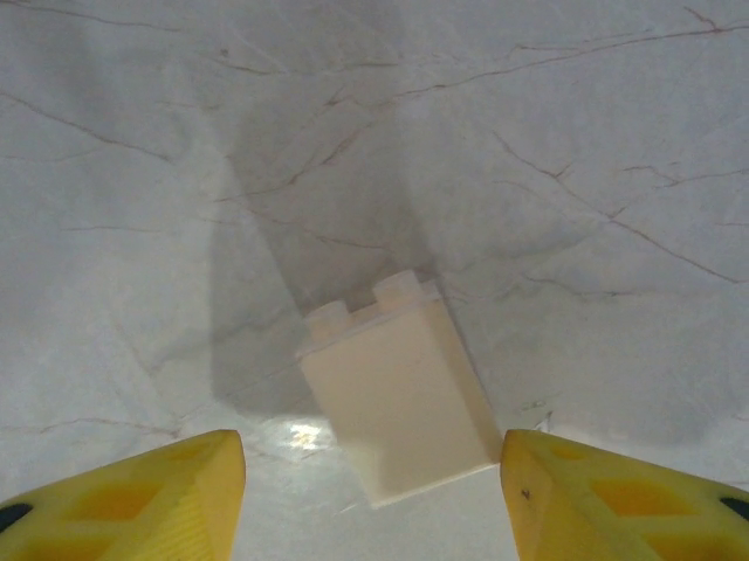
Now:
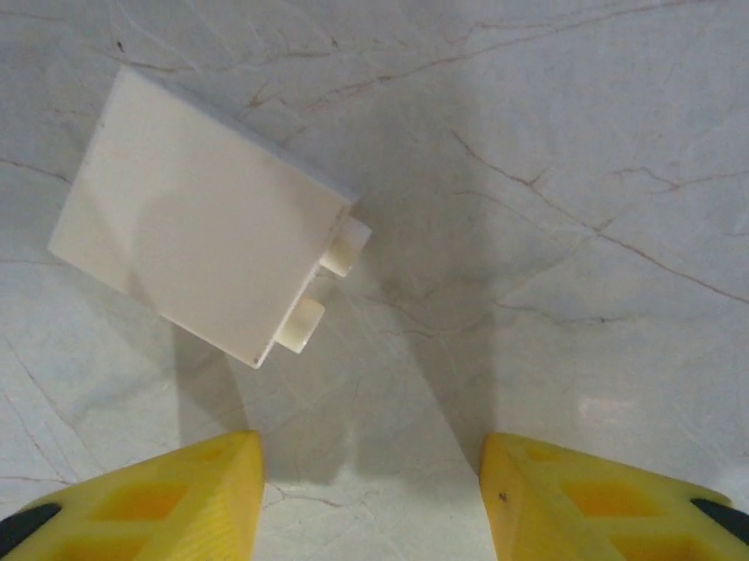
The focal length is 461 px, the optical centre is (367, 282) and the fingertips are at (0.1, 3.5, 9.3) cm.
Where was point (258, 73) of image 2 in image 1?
[336, 78]
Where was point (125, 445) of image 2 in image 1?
[195, 394]
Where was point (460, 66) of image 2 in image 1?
[502, 78]
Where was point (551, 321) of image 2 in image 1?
[570, 293]
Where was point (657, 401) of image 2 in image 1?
[658, 366]
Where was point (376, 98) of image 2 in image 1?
[432, 102]
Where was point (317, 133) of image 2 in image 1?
[383, 128]
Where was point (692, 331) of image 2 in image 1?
[688, 305]
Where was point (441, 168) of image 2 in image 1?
[483, 161]
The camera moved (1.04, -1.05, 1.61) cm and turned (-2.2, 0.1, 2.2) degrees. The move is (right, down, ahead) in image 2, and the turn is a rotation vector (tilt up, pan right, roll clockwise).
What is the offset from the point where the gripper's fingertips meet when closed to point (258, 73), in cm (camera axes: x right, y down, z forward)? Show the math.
Same point in image 1: (336, 78)
Lens distortion: small
With the camera's turn undone = (336, 78) rotated by (2.2, -0.1, -2.2) degrees = (326, 58)
Parallax in x = 326 - 258 = 68 px
Pixels from centre = 326 - 367 = -41 px
Depth = (focal length * move right - pixels from centre * move ahead) / parallax = (461 * 1.04 - (-41) * 1.61) / 68 = (479.44 - (-66.01)) / 68 = 545.45 / 68 = 8.0 cm
Right of the camera = (x - centre x) * depth / focal length = (258 - 367) * 8.0 / 461 = -1.9 cm
Down from the camera = (y - centre y) * depth / focal length = (73 - 282) * 8.0 / 461 = -3.6 cm
Offset = (right, down, depth) - fingertips = (-1.9, -3.6, 8.0) - (0.1, 3.5, 9.3) = (-2.0, -7.1, -1.3) cm
If I closed now, would that point be between the fingertips? no
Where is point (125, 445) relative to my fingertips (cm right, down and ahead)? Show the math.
Same point in image 1: (195, 394)
Lens distortion: small
With the camera's turn undone = (195, 394) rotated by (2.2, -0.1, -2.2) degrees = (200, 382)
Parallax in x = 200 - 125 = 75 px
Pixels from centre = 200 - 367 = -167 px
Depth = (focal length * move right - pixels from centre * move ahead) / parallax = (461 * 1.04 - (-167) * 1.61) / 75 = (479.44 - (-268.87)) / 75 = 748.31 / 75 = 10.0 cm
Right of the camera = (x - centre x) * depth / focal length = (125 - 367) * 10.0 / 461 = -5.2 cm
Down from the camera = (y - centre y) * depth / focal length = (445 - 282) * 10.0 / 461 = 3.5 cm
Offset = (right, down, depth) - fingertips = (-5.2, 3.5, 10.0) - (0.1, 3.5, 9.3) = (-5.3, 0.0, 0.7) cm
If I closed now, would that point be between the fingertips? no
